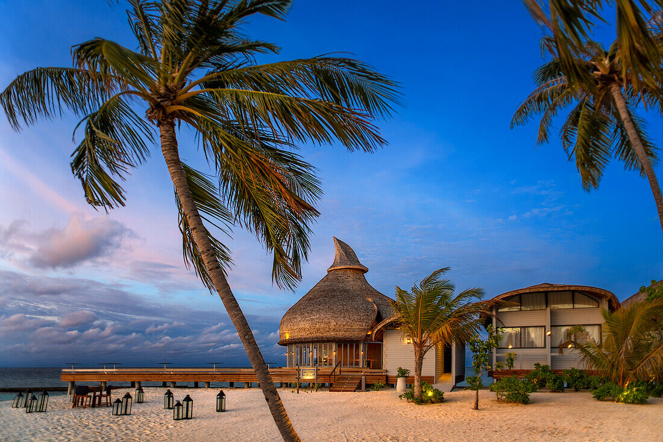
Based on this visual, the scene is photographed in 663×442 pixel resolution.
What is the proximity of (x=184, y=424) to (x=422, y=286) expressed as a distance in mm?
8757

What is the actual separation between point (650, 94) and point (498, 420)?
30.5 feet

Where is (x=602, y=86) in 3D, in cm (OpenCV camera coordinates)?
(663, -329, 1105)

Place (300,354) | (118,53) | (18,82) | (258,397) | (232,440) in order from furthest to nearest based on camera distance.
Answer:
1. (300,354)
2. (258,397)
3. (232,440)
4. (18,82)
5. (118,53)

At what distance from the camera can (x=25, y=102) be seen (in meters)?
6.33

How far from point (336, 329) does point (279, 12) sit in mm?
23948

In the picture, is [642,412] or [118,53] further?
[642,412]

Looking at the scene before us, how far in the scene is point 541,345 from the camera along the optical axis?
19.9 meters

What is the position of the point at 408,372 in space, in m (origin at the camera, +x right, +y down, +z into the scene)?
(3.79, 7.41, 22.11)

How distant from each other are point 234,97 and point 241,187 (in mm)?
1468

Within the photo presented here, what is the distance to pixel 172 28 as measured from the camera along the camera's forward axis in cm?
544

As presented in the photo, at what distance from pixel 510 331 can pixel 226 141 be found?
1873 centimetres

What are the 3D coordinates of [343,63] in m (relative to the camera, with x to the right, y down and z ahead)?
(0.15, -1.86, 5.30)

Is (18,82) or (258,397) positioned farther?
(258,397)

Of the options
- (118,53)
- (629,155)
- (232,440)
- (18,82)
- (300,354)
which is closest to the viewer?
(118,53)

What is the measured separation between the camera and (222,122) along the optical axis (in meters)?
6.19

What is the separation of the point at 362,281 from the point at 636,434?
23736 mm

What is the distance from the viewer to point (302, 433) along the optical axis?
11.2 metres

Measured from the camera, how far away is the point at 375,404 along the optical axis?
15.9m

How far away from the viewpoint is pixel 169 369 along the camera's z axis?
27969 mm

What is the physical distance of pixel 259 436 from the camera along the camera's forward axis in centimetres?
1112

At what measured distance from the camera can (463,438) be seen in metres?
10.0

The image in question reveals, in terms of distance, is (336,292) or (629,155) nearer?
(629,155)
